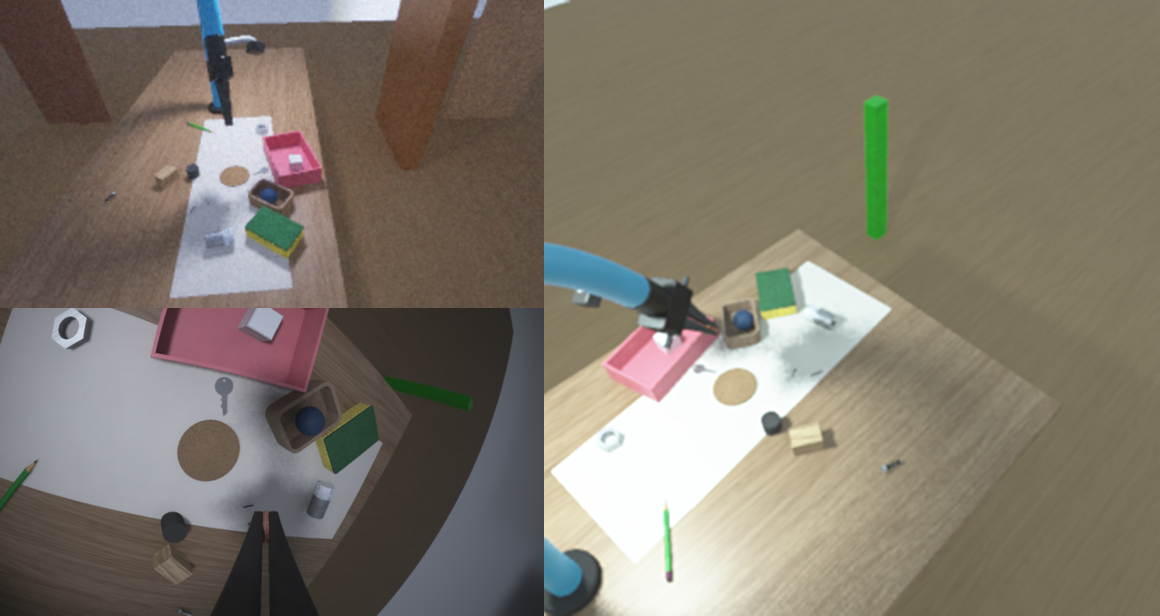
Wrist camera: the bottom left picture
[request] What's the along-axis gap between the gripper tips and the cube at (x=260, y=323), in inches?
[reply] 5
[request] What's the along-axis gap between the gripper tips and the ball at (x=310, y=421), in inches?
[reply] 7
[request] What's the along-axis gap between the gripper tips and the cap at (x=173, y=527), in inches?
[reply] 4
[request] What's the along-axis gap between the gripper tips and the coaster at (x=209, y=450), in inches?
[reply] 6
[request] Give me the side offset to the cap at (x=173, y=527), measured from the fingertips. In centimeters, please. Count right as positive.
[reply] -12
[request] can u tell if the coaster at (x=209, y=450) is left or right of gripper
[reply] left
